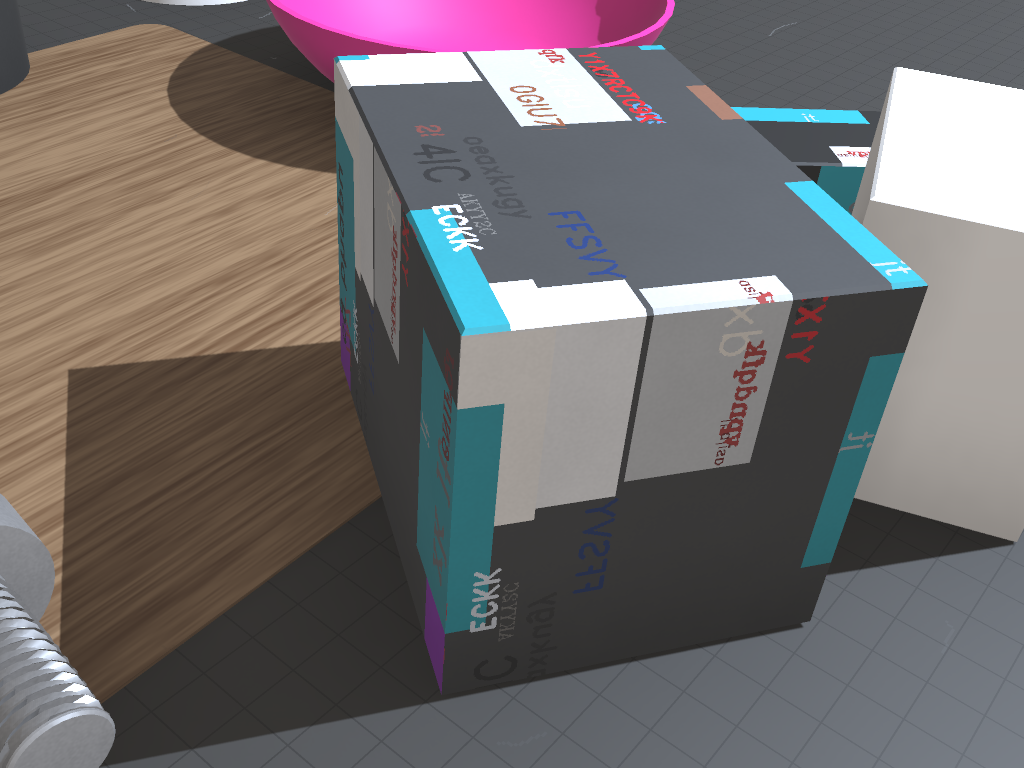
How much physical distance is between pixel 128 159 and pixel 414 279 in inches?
9.85

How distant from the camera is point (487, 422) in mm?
182

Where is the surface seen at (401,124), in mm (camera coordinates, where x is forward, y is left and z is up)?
(230, 23, 55)

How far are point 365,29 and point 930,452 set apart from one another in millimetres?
337

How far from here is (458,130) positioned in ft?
0.753

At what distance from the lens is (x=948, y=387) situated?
0.256 m

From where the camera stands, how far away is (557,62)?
26.6cm

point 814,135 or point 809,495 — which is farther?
point 814,135

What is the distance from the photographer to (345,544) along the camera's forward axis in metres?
0.256

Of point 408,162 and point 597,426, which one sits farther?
point 408,162

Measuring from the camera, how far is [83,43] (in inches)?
19.50

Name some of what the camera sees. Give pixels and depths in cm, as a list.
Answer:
- box [968,307]: 24.4 cm

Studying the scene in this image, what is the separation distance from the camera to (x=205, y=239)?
363 mm

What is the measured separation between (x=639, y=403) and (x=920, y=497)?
4.77 inches

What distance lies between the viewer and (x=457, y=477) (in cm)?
18.7

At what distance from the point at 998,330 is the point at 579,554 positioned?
112mm

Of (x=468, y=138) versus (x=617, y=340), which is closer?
(x=617, y=340)

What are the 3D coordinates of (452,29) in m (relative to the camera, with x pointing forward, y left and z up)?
(0.515, 0.028, 0.168)
